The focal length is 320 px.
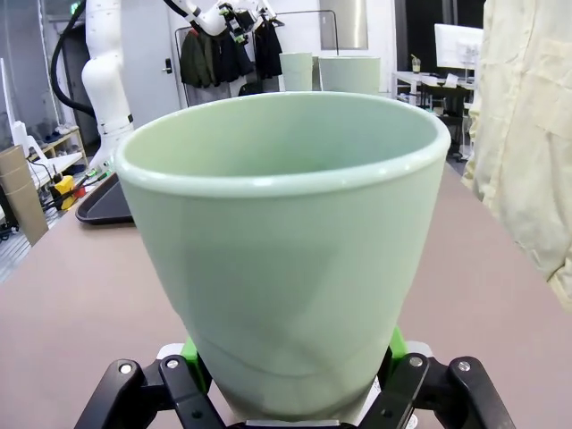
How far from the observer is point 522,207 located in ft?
1.392

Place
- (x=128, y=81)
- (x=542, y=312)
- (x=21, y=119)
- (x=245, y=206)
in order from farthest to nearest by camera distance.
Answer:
(x=128, y=81)
(x=21, y=119)
(x=542, y=312)
(x=245, y=206)

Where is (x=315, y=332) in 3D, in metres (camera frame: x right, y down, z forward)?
(0.006, 0.023, 0.065)

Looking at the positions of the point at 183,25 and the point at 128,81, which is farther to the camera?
the point at 128,81

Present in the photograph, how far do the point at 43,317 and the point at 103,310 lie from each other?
0.072 meters

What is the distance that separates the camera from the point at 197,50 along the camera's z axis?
346.7cm

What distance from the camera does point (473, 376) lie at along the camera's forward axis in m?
0.080

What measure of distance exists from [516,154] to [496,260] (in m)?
0.289

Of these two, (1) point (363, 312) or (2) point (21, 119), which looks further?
(2) point (21, 119)

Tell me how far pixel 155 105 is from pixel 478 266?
4.666 meters

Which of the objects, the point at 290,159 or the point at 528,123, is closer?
the point at 290,159

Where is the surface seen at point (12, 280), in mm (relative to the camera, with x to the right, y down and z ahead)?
(-331, 69, 286)

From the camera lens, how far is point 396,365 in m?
0.100

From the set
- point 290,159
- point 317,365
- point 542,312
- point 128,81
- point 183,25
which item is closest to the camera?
point 317,365

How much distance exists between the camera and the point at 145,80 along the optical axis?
3.942m

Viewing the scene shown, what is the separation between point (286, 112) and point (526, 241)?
505 millimetres

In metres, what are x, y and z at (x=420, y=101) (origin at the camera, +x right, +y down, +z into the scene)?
(1.246, -1.132, 2.706)

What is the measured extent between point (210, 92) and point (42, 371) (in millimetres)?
4263

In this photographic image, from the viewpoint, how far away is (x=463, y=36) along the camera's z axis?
2.256 m

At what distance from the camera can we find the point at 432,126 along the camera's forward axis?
7.1cm

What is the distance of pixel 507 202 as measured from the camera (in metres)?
0.456

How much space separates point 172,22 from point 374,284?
15.345 ft

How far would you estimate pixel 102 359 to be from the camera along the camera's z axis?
0.200m
